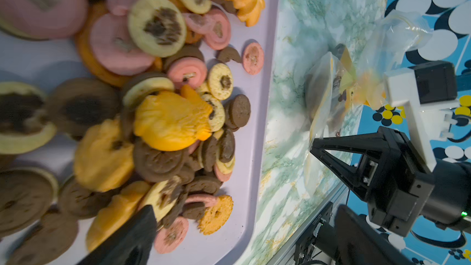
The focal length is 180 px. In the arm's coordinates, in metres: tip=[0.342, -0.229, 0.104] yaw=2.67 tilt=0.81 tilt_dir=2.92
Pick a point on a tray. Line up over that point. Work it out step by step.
Tray: pixel (47, 61)
Spot straight below the gripper: (184, 168)
Offset right in the image ≈ -0.055 m
Offset up in the image ≈ 0.071 m
Image right, in the arm's axes = (cos(yaw), sin(yaw)) = (cos(2.67), sin(2.67)) = (-0.891, 0.454)
Image up, in the arm's axes = (-sin(yaw), cos(yaw)) = (-0.454, -0.891)
Move = offset right · image right + offset up · image up = -0.055 · (-0.891, 0.454) + 0.071 · (-0.454, -0.891) = (0.017, -0.088) m
Target = tip + move = (0.342, -0.229) + (0.017, -0.088) = (0.359, -0.317) m
Distance to move = √(0.017² + (-0.088)²) = 0.090 m
Already lined up (within 0.02 m)? 0.090 ≥ 0.02, so no
